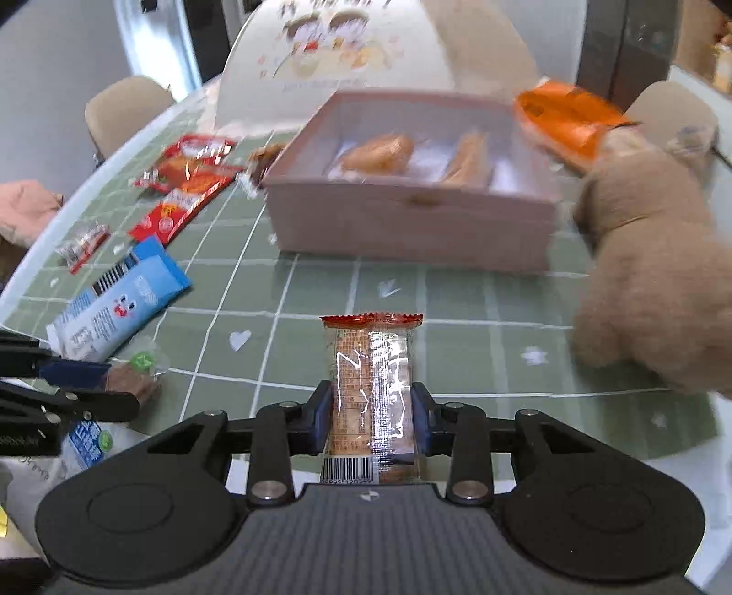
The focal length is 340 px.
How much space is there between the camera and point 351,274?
24.6 centimetres

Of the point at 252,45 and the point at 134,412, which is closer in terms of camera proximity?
the point at 134,412

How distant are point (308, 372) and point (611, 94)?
1.86 m

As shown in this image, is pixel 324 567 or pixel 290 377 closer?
pixel 324 567

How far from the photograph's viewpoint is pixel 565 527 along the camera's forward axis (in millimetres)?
42

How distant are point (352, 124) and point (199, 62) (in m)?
3.52

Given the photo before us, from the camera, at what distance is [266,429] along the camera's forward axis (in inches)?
3.09

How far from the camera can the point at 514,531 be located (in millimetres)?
44

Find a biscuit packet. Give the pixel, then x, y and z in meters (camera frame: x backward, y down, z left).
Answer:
(371, 389), at (-0.127, 0.031, -0.001)

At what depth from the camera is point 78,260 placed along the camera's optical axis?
0.965 ft

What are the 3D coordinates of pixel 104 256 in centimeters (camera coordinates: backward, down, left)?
(-29.1, -5.6, 29.2)

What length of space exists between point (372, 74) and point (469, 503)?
1.580 ft

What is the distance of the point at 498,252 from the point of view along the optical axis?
225 mm

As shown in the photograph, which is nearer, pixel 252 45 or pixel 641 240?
pixel 641 240

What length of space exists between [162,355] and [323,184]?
16.5cm

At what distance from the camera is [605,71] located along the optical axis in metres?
1.09

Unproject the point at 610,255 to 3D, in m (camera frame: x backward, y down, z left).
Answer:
(-0.172, -0.033, -0.150)

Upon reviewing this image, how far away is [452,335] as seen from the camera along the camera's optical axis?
21.0cm
